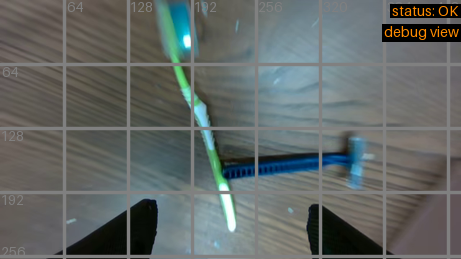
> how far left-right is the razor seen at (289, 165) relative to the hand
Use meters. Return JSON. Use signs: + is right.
{"right_m": 0.048}
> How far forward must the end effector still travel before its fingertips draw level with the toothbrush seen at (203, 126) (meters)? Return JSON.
{"value_m": 0.094}
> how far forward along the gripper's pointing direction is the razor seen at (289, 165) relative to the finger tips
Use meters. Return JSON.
{"value_m": 0.089}
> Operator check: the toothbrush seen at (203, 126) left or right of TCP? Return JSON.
{"value": "left"}
